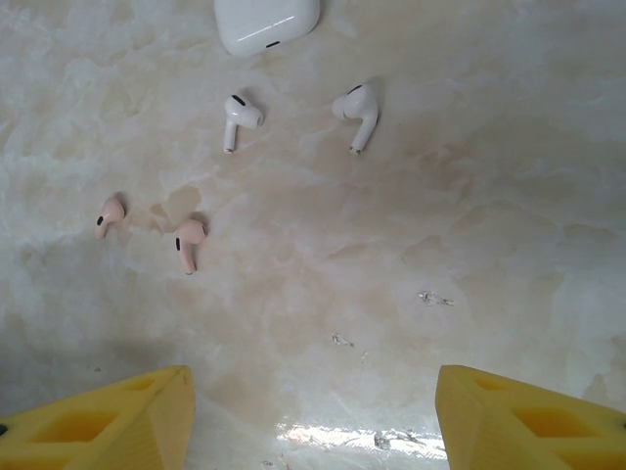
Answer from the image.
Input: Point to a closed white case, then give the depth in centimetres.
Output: x=266, y=22, 20 cm
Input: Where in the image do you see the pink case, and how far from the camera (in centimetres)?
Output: No pink case in view, so I can't say.
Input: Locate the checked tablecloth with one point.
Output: I don't see the checked tablecloth anywhere in the frame.
